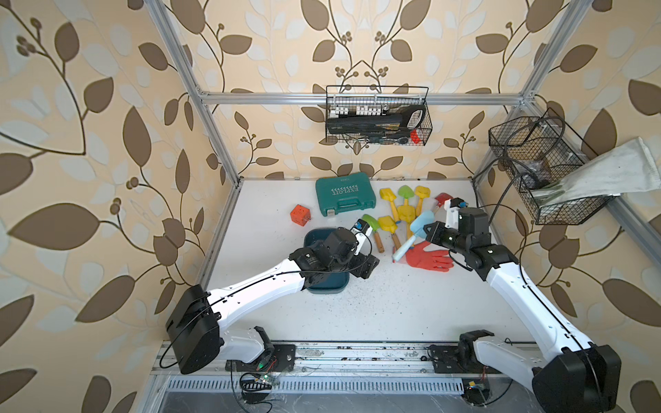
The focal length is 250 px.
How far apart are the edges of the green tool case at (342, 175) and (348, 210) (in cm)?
16.8
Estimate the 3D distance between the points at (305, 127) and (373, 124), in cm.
31.7
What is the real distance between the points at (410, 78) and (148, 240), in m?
0.976
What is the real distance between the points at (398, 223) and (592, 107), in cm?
67.4
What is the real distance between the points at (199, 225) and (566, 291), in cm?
127.1
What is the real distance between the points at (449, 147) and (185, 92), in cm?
107.0
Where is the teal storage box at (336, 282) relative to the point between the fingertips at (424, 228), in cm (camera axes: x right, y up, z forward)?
-28.4, -18.2, 1.8
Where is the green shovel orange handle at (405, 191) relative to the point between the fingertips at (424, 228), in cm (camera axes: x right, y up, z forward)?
2.7, 13.5, 35.3
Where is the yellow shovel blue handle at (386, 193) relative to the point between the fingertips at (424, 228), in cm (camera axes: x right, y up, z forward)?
-6.2, 12.4, 33.6
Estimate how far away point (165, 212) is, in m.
0.798
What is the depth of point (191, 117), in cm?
93.4
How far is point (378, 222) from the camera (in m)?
1.078
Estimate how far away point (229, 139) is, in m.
1.095
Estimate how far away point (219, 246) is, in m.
1.019
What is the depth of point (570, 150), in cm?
72.1
